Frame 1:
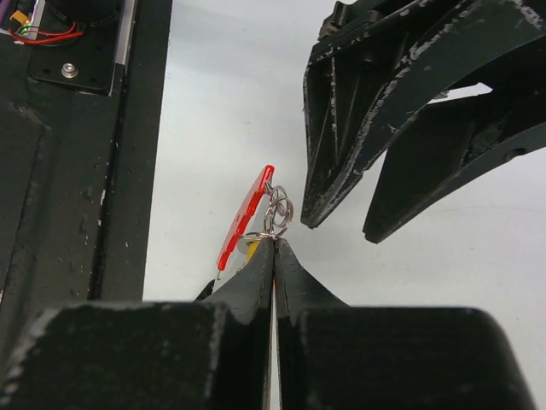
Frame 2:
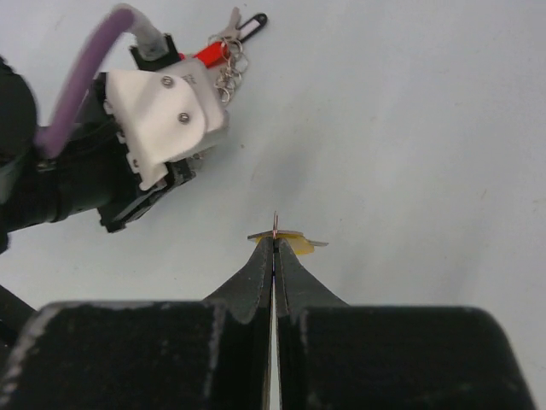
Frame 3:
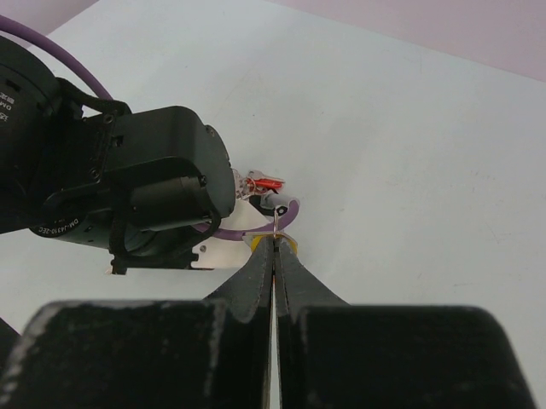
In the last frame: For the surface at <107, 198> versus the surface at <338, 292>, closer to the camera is the surface at <107, 198>.
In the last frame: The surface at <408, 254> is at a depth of 15.7 in.
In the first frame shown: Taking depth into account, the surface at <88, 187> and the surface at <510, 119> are 12.5 in apart.
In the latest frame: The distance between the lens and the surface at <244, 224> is 10.6 in.
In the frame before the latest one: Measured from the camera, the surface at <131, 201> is 8.4 in away.
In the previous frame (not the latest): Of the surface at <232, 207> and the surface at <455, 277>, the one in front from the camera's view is the surface at <455, 277>.
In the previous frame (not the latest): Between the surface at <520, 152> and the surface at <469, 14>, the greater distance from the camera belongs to the surface at <469, 14>.
